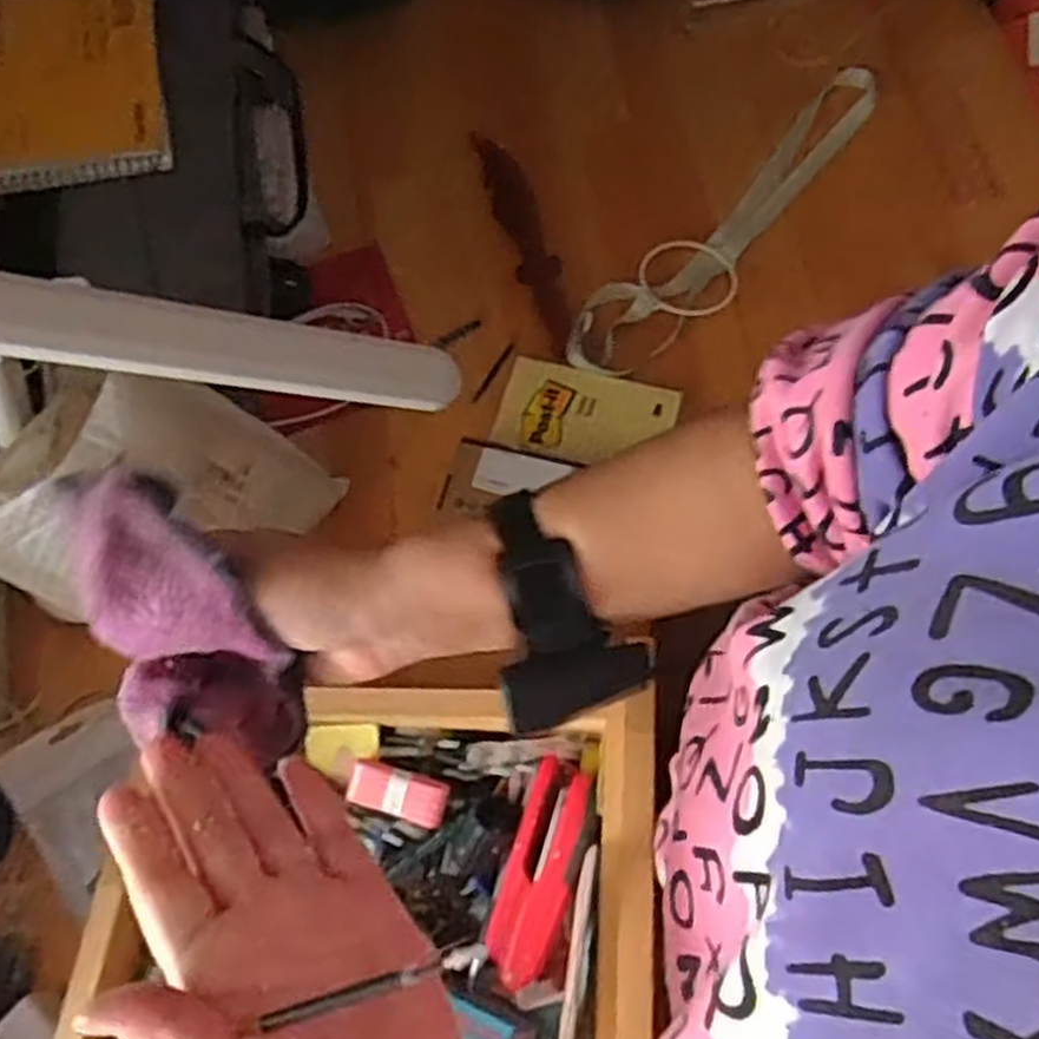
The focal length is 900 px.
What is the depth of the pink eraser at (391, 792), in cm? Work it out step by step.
Endpoints: (348, 777), (446, 810)
Actual size ≈ 6.8 cm
Size in the image = sqrt((446 - 348)^2 + (810 - 777)^2) = 103 px
Distance = focal length * actual size / size in the image = 900 * 6.8 / 103 = 59.4 cm
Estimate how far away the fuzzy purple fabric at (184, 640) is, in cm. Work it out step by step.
Endpoints: (159, 481), (265, 773)
Actual size ≈ 14.2 cm
Size in the image = sqrt((265 - 159)^2 + (773 - 481)^2) = 311 px
Distance = focal length * actual size / size in the image = 900 * 14.2 / 311 = 41.1 cm
